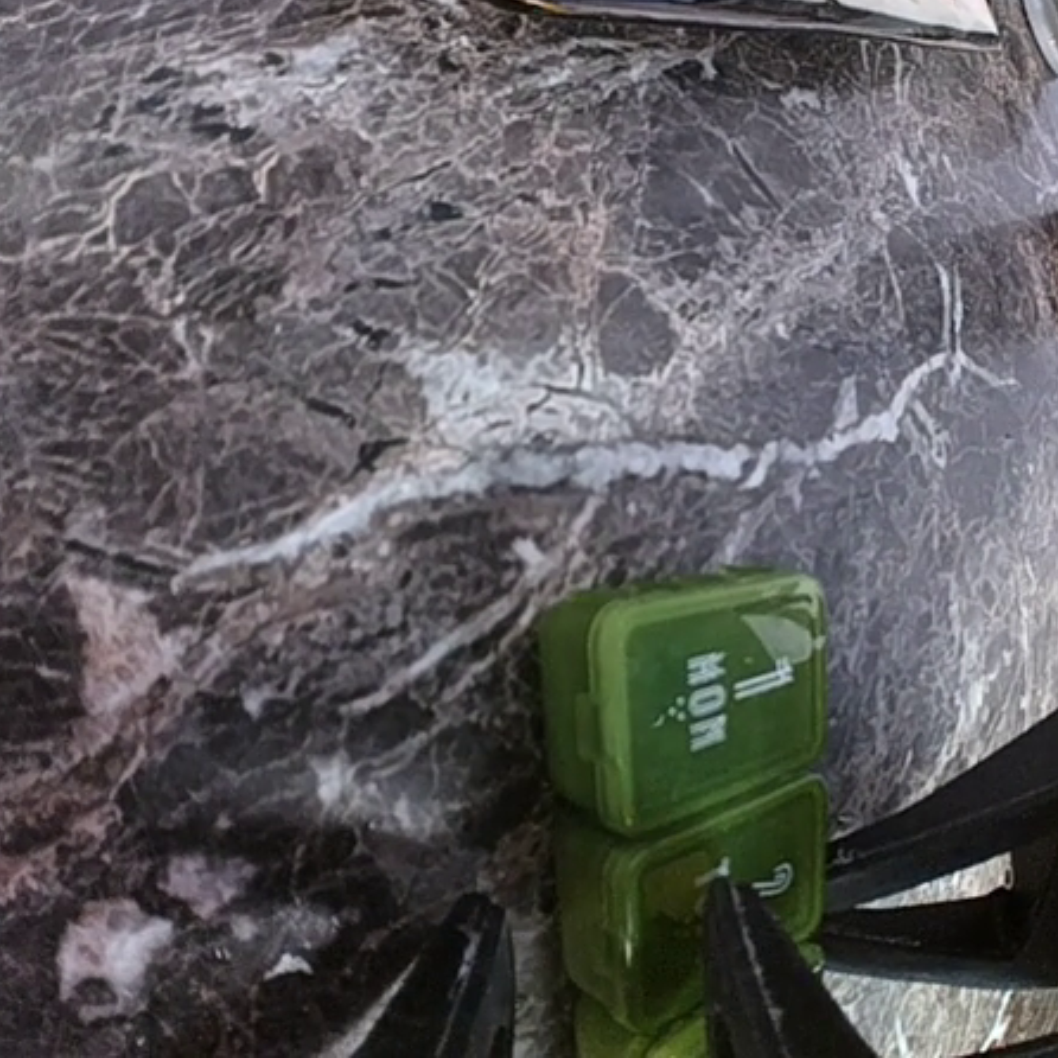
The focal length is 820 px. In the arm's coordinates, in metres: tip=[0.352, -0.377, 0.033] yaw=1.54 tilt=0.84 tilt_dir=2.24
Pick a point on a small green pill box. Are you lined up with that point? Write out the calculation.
Small green pill box: at (686, 684)
Spot straight below the gripper: (609, 923)
Offset right in the image ≈ 0.006 m
Offset up in the image ≈ 0.031 m
Image right, in the arm's axes = (cos(yaw), sin(yaw)) = (cos(1.54), sin(1.54)) = (0.031, 1.000)
Image up, in the arm's axes = (-sin(yaw), cos(yaw)) = (-1.000, 0.031)
Move = offset right × image right + offset up × image up = 0.006 × (0.031, 1.000) + 0.031 × (-1.000, 0.031) = (-0.031, 0.007) m
New position = tip + move = (0.352, -0.377) + (-0.031, 0.007) = (0.321, -0.370) m
Distance to move = √((-0.031)² + 0.007²) = 0.032 m
Lined up (within 0.02 m)? 0.032 ≥ 0.02, so no
